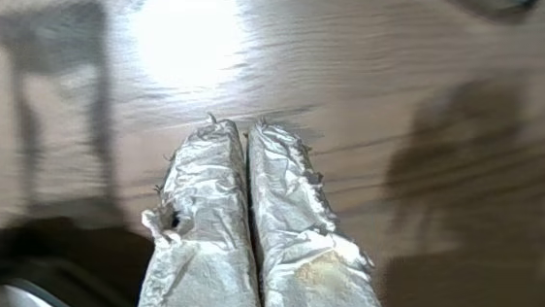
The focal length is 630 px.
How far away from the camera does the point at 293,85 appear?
690mm

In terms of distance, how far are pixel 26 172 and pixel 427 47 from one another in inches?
18.50

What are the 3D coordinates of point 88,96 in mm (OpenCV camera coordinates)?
(-211, -65, 701)

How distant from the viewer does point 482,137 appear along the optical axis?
2.263 ft

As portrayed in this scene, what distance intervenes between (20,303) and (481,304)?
495 millimetres

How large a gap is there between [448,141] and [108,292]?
0.386 m

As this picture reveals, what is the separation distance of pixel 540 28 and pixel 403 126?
0.161 metres

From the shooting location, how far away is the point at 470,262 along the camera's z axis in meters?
0.712

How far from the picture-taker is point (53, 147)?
28.01 inches

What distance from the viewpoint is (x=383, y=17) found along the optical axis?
0.676 m

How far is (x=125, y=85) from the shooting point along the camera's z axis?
0.697 meters

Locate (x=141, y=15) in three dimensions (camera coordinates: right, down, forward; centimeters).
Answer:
(-14.6, -15.2, 68.6)

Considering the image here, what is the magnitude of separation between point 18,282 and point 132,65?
302mm

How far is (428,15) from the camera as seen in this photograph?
67.4 cm

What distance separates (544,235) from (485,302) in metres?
0.095

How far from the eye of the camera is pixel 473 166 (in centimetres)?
69.5

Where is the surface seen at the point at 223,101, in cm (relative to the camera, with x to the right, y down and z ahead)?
(-5.6, -5.7, 69.6)

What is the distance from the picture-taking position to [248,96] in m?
0.694
